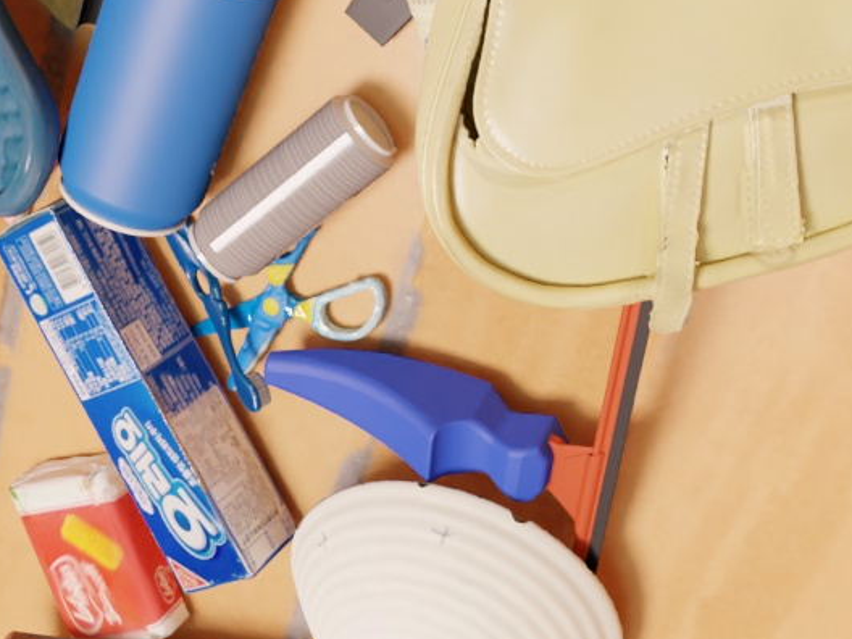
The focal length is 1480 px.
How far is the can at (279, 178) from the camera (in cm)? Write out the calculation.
Edge pixels: (202, 266), (383, 119)
Physical span across the line of sight: about 11.4 cm
Span in pixels = sqrt((383 - 202)^2 + (266 - 119)^2) = 233 px
Depth = focal length * physical span / span in pixels = 1480 * 11.4 / 233 = 72.4 cm
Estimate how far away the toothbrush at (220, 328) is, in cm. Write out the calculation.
Edge pixels: (166, 235), (266, 405)
Physical span across the line of sight: about 10.5 cm
Span in pixels = sqrt((266 - 166)^2 + (405 - 235)^2) = 197 px
Depth = focal length * physical span / span in pixels = 1480 * 10.5 / 197 = 78.9 cm
